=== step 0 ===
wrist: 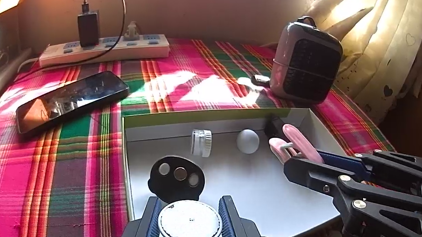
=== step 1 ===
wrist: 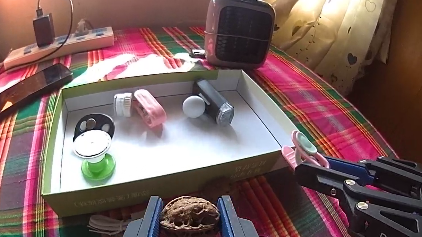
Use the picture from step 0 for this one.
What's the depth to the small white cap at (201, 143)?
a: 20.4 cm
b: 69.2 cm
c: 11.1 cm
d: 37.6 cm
a
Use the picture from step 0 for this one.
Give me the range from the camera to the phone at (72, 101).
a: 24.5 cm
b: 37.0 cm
a
